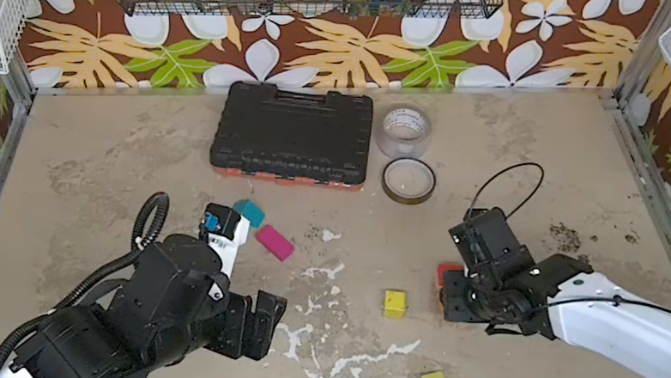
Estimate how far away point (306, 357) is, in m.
0.899
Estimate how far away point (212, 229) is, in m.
0.631
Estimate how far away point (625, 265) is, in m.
0.998
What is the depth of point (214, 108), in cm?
120.1
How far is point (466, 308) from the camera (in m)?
0.811
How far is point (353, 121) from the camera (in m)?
1.126
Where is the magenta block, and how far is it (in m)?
(279, 246), 1.010 m
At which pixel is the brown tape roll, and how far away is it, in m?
(398, 200), 1.070 m
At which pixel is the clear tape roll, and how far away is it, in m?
(403, 131), 1.165 m
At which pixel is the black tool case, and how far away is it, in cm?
(262, 131), 111.0 cm
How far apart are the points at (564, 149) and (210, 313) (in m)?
0.801
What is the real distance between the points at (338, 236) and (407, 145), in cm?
21.2
